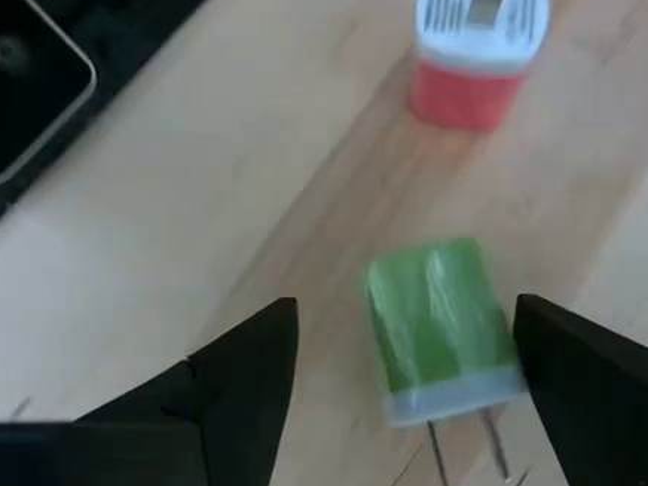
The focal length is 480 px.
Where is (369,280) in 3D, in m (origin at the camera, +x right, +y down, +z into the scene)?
(0.010, 0.008, 0.102)

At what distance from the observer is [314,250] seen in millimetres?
131

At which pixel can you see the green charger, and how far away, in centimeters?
(437,330), 9.3 centimeters

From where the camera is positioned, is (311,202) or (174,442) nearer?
(174,442)

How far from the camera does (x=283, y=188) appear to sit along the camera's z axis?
0.447ft

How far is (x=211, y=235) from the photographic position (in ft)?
0.444

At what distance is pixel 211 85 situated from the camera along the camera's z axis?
0.148 metres

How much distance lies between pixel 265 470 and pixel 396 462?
0.135ft

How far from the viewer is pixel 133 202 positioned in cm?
14.1

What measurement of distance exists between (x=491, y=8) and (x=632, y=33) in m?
0.067

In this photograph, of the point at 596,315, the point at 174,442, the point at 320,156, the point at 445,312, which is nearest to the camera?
the point at 174,442

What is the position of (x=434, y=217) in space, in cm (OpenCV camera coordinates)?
(3.0, -0.7, 12.9)

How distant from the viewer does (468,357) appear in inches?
3.55

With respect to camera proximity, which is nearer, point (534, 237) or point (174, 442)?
point (174, 442)

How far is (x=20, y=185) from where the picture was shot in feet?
0.468

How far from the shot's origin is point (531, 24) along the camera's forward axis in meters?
0.104

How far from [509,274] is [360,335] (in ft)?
0.137
